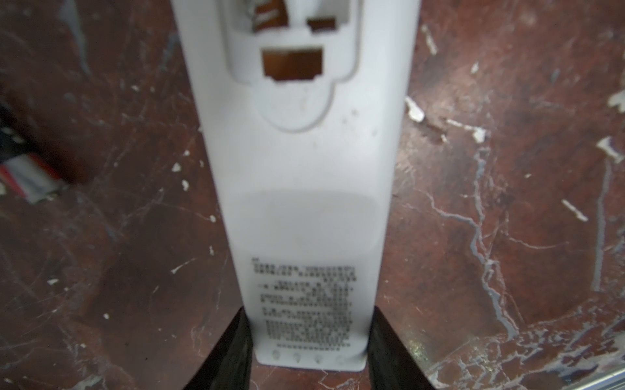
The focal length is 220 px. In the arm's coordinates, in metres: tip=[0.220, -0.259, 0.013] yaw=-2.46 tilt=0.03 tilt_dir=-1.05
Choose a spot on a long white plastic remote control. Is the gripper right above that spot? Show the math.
Long white plastic remote control: at (302, 126)
Where the gripper would land: (309, 321)
Offset right in the picture ≈ -0.001 m
Offset up in the picture ≈ 0.078 m
Picture right, in the arm's axes = (cos(yaw), sin(yaw)) = (cos(-2.46), sin(-2.46)) = (-0.777, -0.630)
Picture up, in the arm's axes = (-sin(yaw), cos(yaw)) = (0.630, -0.777)
Move = offset right · picture right + offset up · picture up = -0.001 · (-0.777, -0.630) + 0.078 · (0.630, -0.777) = (0.050, -0.060) m
New position = tip + move = (0.220, -0.259) + (0.050, -0.060) = (0.270, -0.319) m
Distance to move = √(0.050² + (-0.060)²) = 0.078 m
Lined up (within 0.02 m)? 0.078 ≥ 0.02, so no
